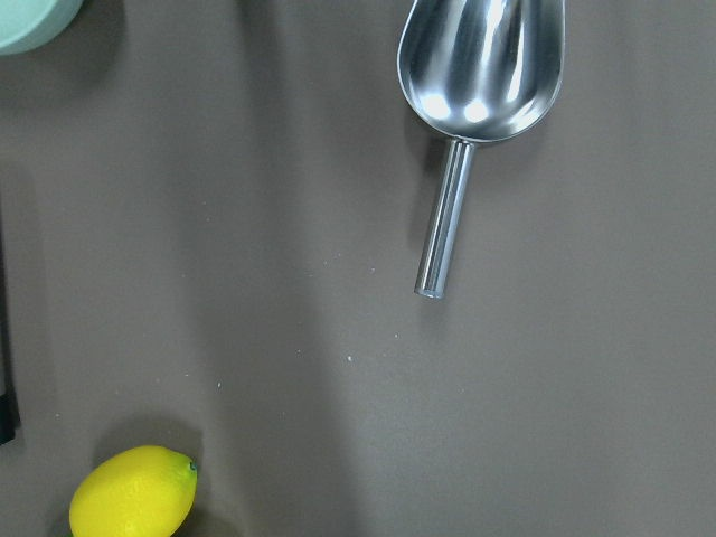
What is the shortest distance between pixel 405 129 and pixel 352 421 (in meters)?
0.214

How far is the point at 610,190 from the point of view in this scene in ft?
1.171

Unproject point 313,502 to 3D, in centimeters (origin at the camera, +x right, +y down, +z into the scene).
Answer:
(-3.4, 17.8, 38.9)

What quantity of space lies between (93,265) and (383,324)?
0.216 m

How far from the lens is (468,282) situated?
0.368 meters

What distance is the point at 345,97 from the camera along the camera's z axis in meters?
0.358

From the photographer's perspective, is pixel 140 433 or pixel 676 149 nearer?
pixel 676 149

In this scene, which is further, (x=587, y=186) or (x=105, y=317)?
(x=105, y=317)

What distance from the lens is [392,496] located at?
38.6 centimetres

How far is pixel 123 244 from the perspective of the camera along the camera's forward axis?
1.230 feet

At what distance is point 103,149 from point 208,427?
0.710ft

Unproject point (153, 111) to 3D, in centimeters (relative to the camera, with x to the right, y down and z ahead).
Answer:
(-14.5, -11.0, 36.4)

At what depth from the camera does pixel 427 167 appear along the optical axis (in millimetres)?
361

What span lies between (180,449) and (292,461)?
8.5cm

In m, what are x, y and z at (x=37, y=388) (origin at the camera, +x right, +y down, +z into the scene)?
(-0.243, 0.092, 0.389)

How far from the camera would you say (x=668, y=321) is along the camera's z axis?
0.364 metres

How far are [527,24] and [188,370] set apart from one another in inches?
13.07

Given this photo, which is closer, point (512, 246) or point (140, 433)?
point (512, 246)

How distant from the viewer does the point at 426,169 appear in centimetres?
36.1

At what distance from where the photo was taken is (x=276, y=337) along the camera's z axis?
0.377 m

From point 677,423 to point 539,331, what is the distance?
12.1 cm
